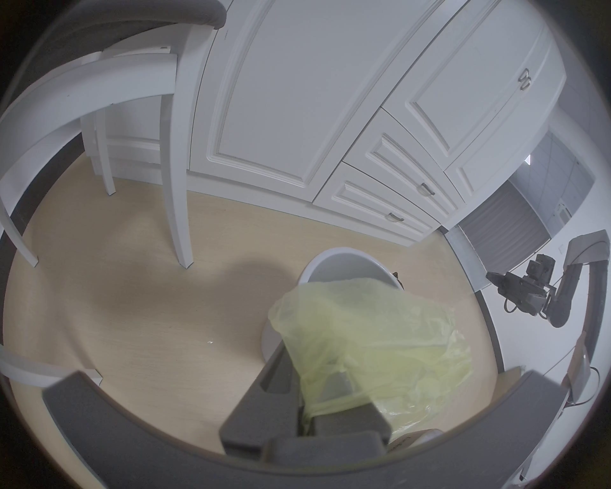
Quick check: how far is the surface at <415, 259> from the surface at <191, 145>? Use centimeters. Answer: 124.0 centimetres.
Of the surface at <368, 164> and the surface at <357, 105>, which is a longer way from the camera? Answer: The surface at <368, 164>.
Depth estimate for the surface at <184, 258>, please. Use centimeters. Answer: 29.9 centimetres.
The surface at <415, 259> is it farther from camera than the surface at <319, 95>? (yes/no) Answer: Yes.
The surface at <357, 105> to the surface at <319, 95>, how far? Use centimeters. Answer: 9.5 centimetres.
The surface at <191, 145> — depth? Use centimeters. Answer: 32.9 centimetres.
